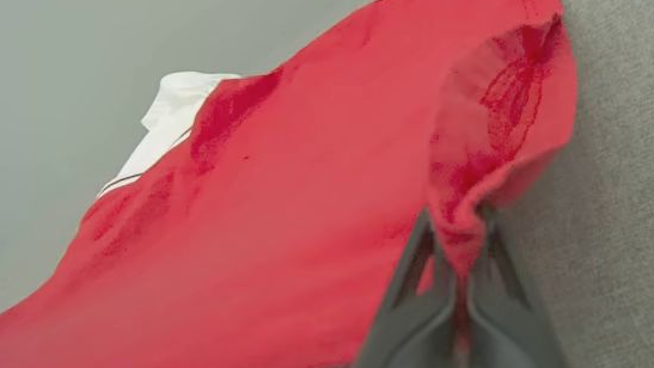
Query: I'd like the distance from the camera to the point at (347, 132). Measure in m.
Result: 0.304 m.
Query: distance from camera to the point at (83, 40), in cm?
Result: 83.4 cm.
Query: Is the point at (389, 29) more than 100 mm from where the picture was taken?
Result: Yes.
